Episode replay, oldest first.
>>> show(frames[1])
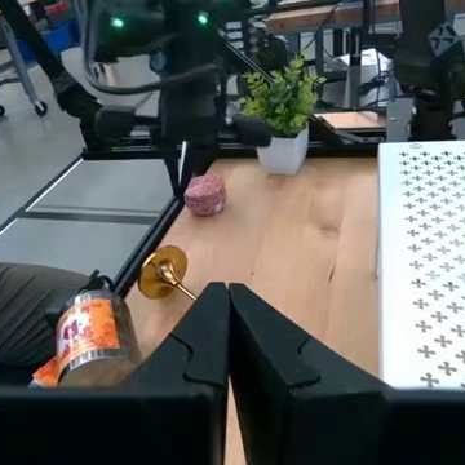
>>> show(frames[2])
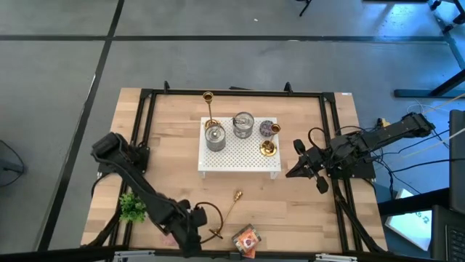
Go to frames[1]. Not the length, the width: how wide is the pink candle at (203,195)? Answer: roughly 60 millimetres
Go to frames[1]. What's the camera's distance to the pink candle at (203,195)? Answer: roughly 600 millimetres
